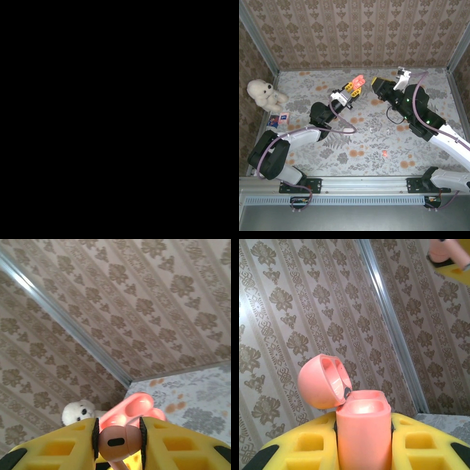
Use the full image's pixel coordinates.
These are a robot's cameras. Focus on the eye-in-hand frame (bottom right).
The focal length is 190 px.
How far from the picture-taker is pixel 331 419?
3.14 inches

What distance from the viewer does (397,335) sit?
805 millimetres

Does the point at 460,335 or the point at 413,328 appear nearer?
the point at 460,335

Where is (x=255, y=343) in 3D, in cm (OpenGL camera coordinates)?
(-25.4, 2.8, -48.6)

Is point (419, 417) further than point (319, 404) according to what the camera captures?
Yes

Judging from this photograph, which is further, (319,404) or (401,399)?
(401,399)

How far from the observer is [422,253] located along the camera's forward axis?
2.139 ft

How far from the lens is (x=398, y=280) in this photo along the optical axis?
749 millimetres

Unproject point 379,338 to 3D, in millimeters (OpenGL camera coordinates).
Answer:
(103, 65, -776)

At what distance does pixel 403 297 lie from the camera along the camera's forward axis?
75.2cm

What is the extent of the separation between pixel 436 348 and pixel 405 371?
0.18 metres

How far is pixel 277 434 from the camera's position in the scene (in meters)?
0.48

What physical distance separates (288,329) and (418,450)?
1.781ft

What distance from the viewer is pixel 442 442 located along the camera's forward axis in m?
0.06

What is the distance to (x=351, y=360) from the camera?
0.67 meters

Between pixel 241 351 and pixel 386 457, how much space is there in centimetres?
49.3

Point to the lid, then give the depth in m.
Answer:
[322,381], 0.068 m

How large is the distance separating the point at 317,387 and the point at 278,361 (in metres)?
0.48

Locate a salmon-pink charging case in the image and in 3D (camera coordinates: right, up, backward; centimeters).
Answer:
(363,429), at (0.3, -2.5, -6.2)
